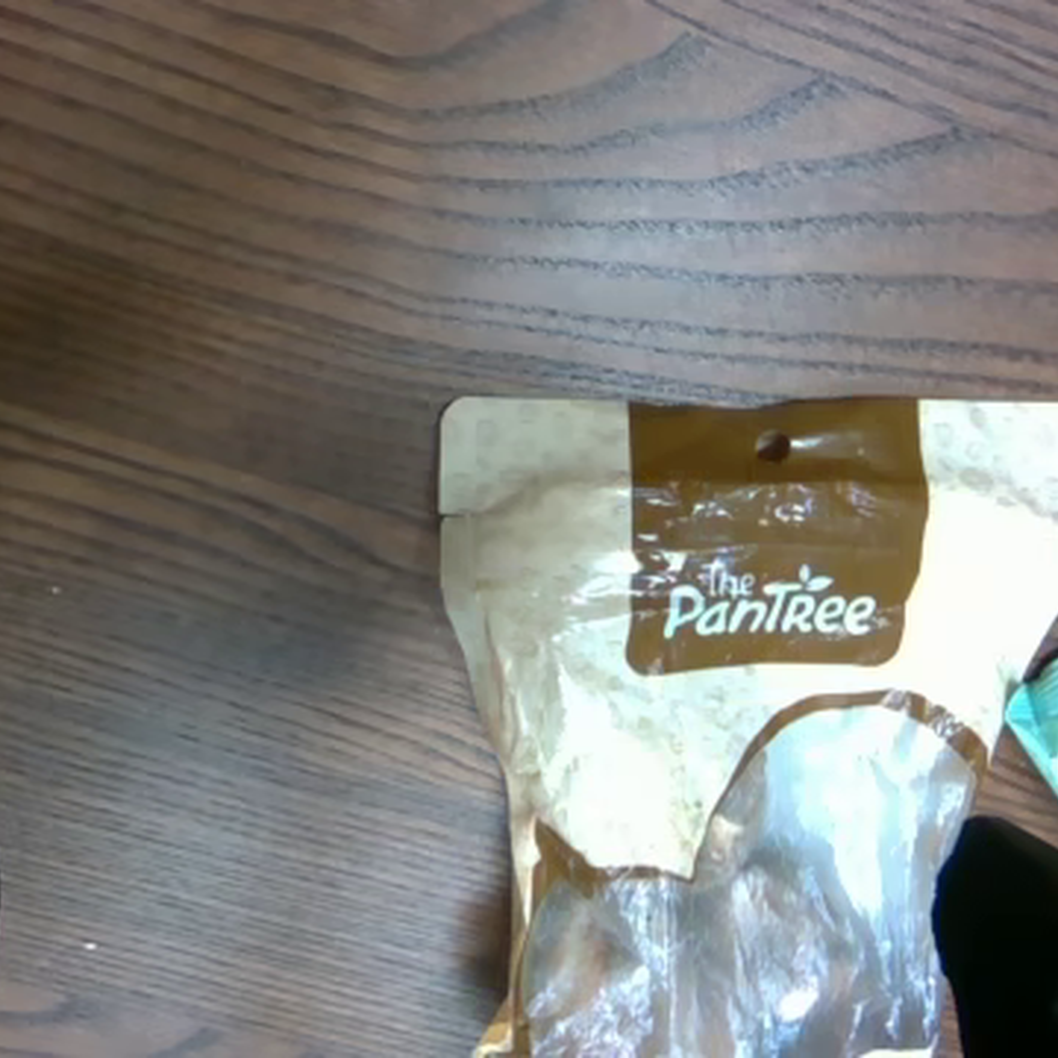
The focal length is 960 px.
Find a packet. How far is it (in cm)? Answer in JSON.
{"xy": [759, 586], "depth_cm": 21.8}
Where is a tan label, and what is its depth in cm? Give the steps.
Position in the image: (777, 489)
Opposite edges: (772, 406), (779, 661)
Apparent size = sqrt((779 - 772)**2 + (661 - 406)**2) = 255 px
True size ~ 6.0 cm
Distance = focal length * true size / apparent size = 960 * 6.0 / 255 = 22.6 cm
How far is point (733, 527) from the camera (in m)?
0.21
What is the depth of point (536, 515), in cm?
21.6
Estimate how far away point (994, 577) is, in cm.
22.7
